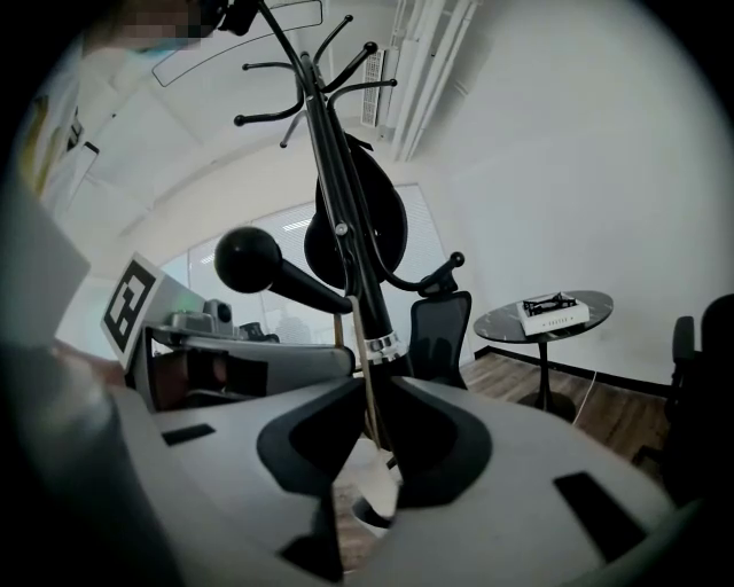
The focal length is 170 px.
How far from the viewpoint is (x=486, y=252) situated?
1612 mm

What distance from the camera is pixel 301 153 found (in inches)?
73.53

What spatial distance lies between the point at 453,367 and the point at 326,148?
1.00 metres

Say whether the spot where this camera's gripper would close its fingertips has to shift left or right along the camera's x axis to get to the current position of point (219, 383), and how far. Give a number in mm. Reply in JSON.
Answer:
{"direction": "left", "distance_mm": 84}

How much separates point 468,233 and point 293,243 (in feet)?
6.62

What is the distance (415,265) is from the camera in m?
1.93

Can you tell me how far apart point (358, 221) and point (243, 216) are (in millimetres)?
2430

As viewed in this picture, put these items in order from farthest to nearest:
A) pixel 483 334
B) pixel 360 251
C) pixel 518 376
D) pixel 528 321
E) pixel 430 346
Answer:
pixel 518 376 → pixel 430 346 → pixel 483 334 → pixel 528 321 → pixel 360 251

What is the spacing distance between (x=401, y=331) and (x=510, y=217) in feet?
5.14

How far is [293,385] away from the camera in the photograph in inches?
3.39

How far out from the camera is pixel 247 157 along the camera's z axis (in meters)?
1.82

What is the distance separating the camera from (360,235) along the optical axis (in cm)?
16.5

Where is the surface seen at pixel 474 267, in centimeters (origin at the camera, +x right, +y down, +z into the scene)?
(121.3, -27.0, 184.9)

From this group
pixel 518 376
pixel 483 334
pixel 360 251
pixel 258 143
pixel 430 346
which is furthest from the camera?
pixel 258 143

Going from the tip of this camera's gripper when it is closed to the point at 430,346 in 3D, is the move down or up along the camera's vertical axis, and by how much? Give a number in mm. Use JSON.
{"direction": "down", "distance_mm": 303}

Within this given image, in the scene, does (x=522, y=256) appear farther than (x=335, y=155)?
Yes

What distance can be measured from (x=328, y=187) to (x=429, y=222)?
6.834 feet

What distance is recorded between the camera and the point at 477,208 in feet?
5.12

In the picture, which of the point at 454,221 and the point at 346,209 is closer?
the point at 346,209

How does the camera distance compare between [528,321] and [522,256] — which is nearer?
[528,321]

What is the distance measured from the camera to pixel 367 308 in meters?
0.17

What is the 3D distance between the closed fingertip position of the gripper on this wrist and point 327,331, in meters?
1.80

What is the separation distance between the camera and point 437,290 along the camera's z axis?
3.685ft

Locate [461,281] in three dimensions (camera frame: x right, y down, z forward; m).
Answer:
(1.052, -0.107, 1.873)

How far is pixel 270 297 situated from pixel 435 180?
8.275 feet

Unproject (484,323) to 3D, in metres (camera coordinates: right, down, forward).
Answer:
(0.682, 0.200, 0.921)

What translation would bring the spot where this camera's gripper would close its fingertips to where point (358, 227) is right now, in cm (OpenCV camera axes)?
(-0.5, -11.5, 5.8)
